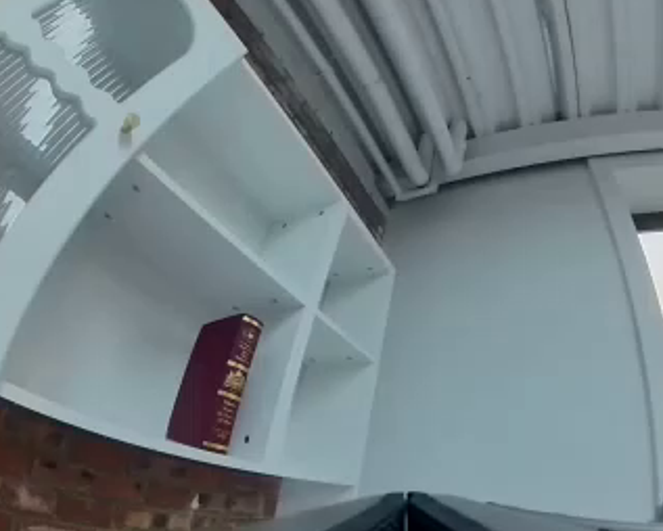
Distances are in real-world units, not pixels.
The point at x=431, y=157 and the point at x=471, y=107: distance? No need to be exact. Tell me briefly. Somewhere around 34 cm.
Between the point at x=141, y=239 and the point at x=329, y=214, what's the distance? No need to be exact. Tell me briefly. Roughly 43 cm in a straight line.
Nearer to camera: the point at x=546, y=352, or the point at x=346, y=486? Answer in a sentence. That's the point at x=346, y=486.
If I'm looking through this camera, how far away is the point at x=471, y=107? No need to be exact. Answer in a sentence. The depth is 148 cm.
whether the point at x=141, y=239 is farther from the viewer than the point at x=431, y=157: No
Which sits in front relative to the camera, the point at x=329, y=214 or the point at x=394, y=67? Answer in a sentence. Pretty sure it's the point at x=329, y=214.
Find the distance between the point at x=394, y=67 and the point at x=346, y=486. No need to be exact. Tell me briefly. Straight line: 169 cm.
